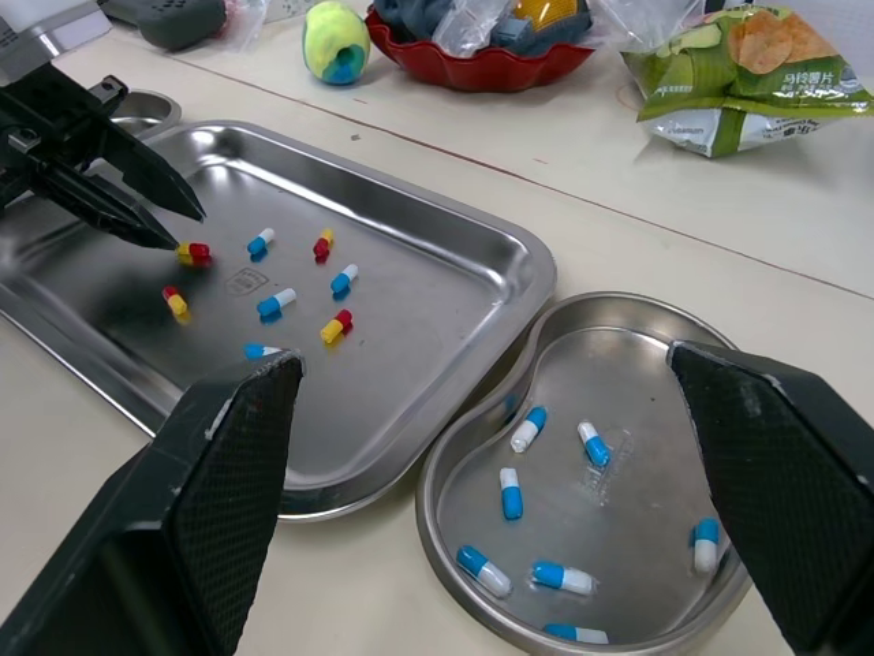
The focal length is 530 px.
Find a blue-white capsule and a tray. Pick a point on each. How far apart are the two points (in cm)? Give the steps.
Blue-white capsule: at (474, 563), depth ≈ 18.7 cm
Tray: at (620, 522), depth ≈ 20.5 cm
Offset in the image plane ≈ 5.8 cm
Depth offset = 20.5 - 18.7 = 1.8 cm
Total distance = sqrt(offset in the image plane^2 + depth offset^2) = sqrt(5.8^2 + 1.8^2) = 6.1 cm
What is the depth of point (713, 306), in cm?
29.1
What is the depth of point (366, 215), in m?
0.348
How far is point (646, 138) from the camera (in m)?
0.436
